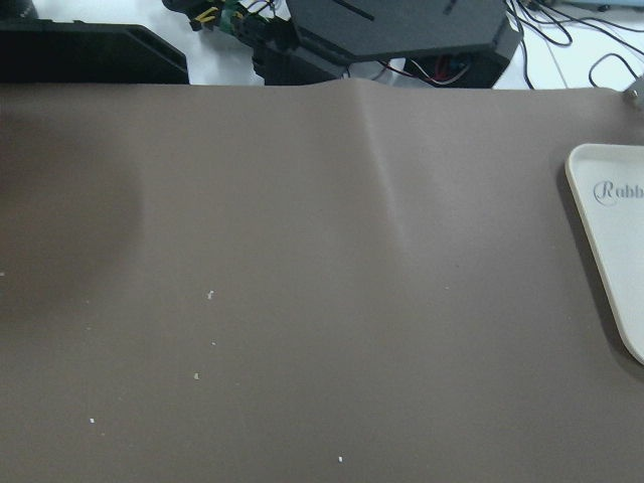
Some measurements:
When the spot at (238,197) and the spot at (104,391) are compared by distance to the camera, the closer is the spot at (104,391).
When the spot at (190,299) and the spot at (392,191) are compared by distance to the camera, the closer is the spot at (190,299).
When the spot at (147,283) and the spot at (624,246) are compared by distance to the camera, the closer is the spot at (147,283).
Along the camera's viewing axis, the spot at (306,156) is 0.419 meters out.
